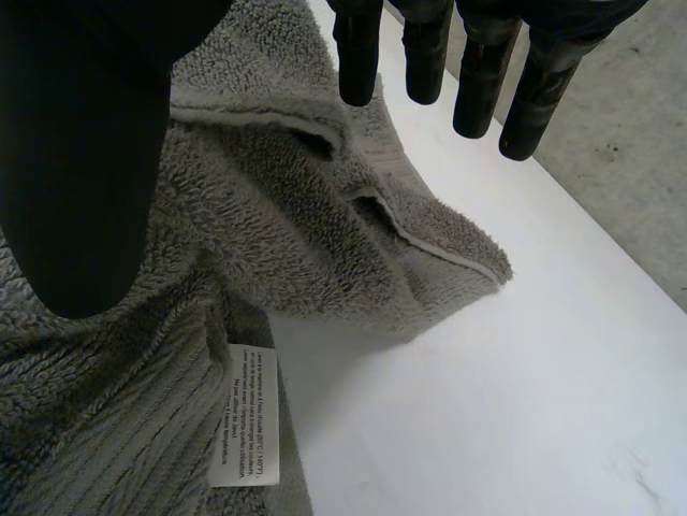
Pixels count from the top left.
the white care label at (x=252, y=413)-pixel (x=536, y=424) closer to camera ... white care label at (x=252, y=413)
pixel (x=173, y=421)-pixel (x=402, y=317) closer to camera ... pixel (x=173, y=421)
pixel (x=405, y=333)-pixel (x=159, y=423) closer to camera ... pixel (x=159, y=423)
